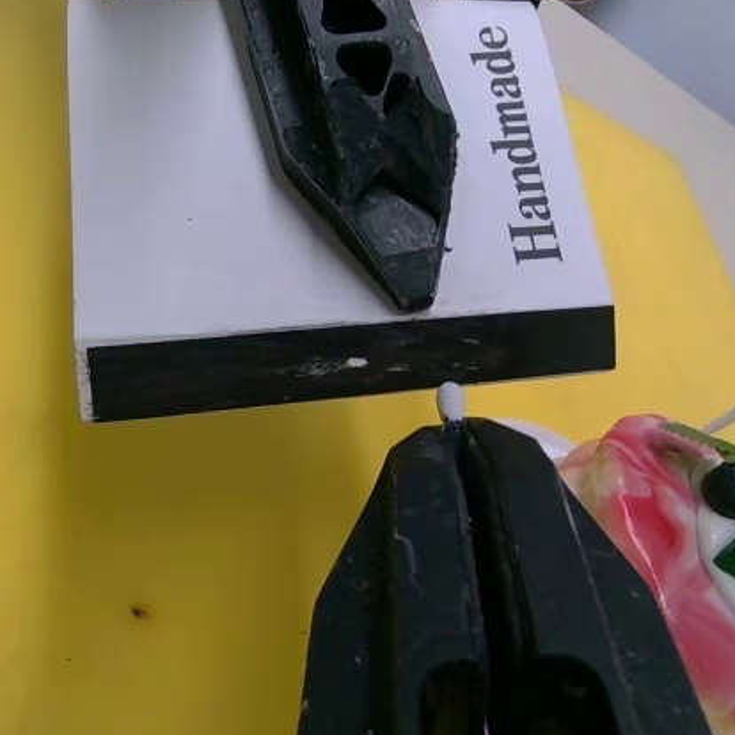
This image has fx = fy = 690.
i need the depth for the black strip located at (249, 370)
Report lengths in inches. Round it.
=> 4
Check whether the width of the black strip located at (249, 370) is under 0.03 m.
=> yes
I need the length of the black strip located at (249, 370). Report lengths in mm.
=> 84
